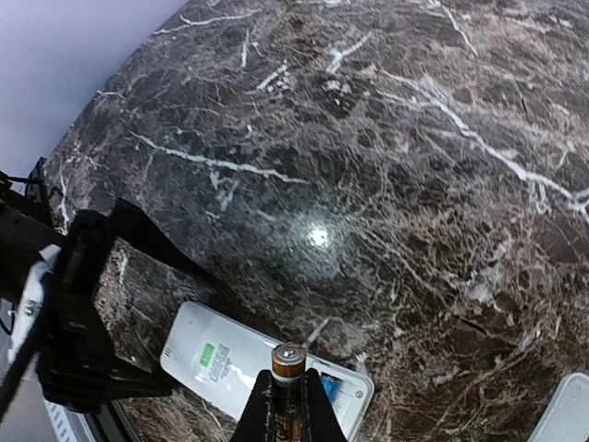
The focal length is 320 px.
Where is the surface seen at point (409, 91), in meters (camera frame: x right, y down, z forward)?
(0.091, -0.102, 0.225)

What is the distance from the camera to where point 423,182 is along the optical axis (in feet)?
0.633

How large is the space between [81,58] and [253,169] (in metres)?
0.521

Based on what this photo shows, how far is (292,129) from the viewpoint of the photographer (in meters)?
0.253

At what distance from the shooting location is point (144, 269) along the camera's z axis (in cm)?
25.6

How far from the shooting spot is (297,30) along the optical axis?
317 millimetres

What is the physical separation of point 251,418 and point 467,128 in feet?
0.710

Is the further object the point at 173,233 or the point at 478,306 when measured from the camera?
the point at 173,233

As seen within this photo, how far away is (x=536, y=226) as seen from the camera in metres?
0.153

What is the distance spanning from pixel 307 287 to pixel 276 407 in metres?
0.112

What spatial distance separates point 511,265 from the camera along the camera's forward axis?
152 millimetres

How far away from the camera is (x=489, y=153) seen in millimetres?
182

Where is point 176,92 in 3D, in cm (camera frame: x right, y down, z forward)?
(-14.9, -16.4, 36.0)

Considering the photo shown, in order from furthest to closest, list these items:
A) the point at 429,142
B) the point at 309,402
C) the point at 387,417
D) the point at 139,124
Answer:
the point at 139,124
the point at 429,142
the point at 387,417
the point at 309,402

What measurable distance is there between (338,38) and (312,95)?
3.32 inches

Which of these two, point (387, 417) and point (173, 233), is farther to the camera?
point (173, 233)

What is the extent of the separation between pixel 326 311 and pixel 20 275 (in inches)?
7.14

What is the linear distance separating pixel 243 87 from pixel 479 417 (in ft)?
1.103

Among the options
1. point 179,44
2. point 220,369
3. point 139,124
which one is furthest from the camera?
point 179,44

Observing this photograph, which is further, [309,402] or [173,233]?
[173,233]

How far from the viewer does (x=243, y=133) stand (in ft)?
0.900

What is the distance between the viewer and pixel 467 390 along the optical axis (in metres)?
0.136

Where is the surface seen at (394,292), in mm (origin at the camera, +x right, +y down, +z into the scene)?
(58, 41, 174)
